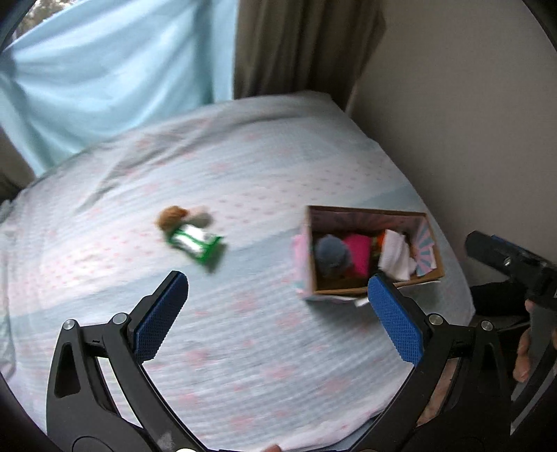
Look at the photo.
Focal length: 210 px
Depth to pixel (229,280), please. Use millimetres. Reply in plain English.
Estimated at 431 mm.
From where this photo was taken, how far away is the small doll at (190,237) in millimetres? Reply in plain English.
Approximately 437 mm.
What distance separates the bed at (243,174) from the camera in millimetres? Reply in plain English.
I'd say 560 mm.
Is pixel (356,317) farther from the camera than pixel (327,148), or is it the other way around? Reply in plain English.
Pixel (327,148) is the more distant one.
